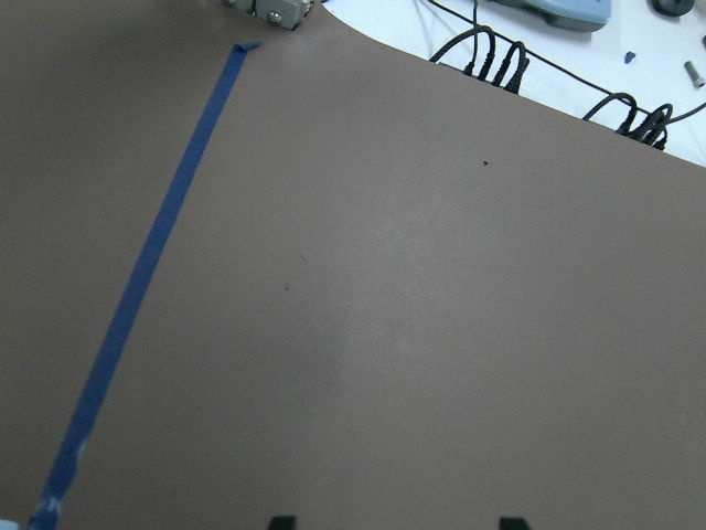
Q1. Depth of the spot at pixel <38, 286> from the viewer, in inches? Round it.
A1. around 10 in

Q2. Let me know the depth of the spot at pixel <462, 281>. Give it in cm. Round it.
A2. around 32 cm

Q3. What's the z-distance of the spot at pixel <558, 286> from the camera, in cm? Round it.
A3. around 34 cm

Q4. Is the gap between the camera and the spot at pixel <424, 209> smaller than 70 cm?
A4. yes

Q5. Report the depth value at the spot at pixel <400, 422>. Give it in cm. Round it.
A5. around 27 cm

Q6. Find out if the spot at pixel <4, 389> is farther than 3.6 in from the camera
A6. yes

